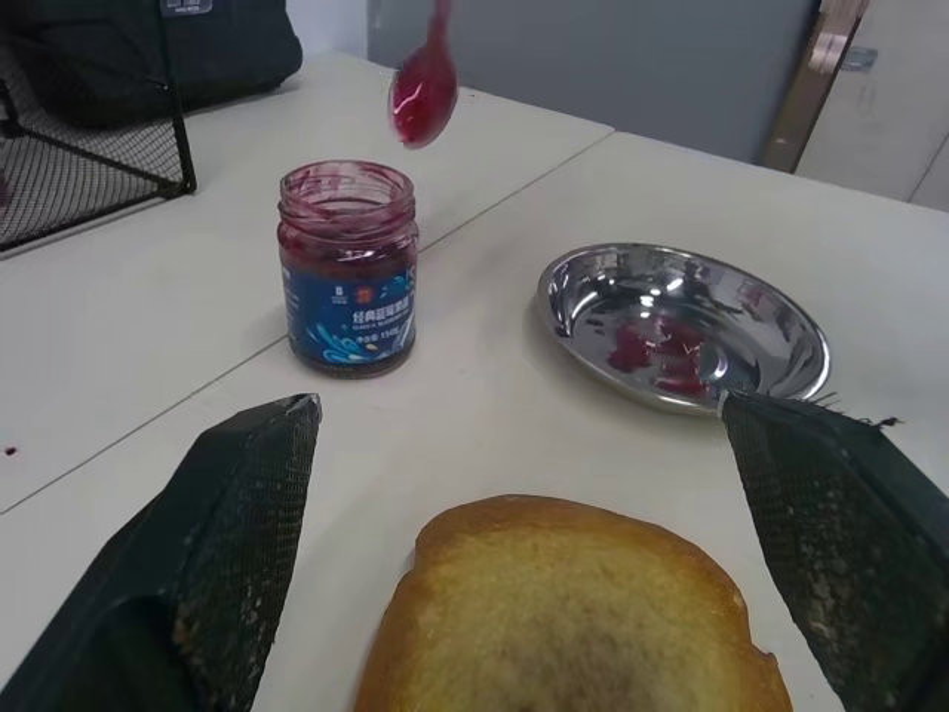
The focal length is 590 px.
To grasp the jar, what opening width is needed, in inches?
Best guess: 2.1 inches.

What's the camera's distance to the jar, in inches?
I'd estimate 8.7 inches.

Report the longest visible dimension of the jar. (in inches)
I'd put the jar at 3.6 inches.

